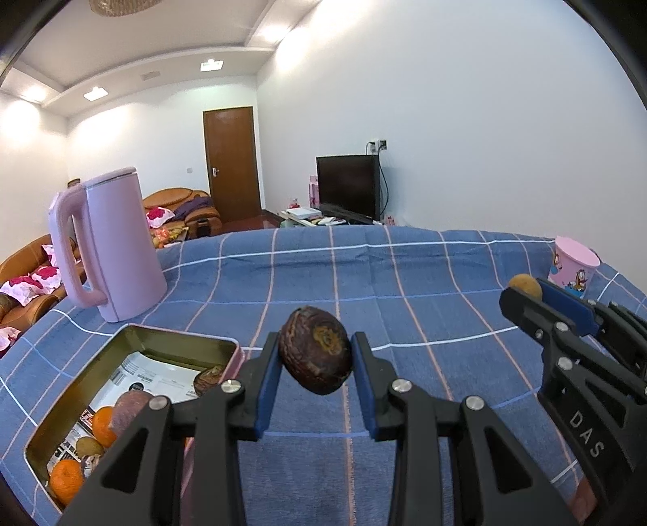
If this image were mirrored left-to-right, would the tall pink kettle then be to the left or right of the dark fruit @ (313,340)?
right

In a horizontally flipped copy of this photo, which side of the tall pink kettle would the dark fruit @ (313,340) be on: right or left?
left

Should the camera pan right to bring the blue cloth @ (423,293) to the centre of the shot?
yes

